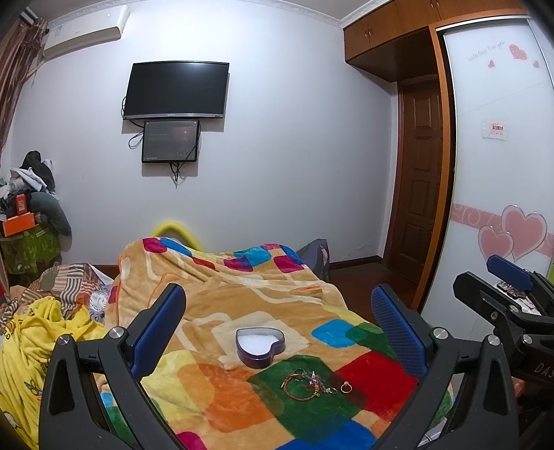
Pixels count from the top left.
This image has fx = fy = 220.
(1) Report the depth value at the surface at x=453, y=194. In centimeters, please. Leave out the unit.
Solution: 95.4
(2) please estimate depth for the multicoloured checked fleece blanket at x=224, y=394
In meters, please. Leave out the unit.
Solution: 0.253
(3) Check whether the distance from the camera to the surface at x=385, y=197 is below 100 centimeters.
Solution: Nope.
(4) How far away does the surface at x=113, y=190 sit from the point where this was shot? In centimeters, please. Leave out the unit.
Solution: 128.5
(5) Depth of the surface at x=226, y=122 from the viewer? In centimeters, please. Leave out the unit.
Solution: 146.7
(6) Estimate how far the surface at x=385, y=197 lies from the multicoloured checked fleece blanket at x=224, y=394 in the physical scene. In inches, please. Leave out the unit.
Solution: 93.1
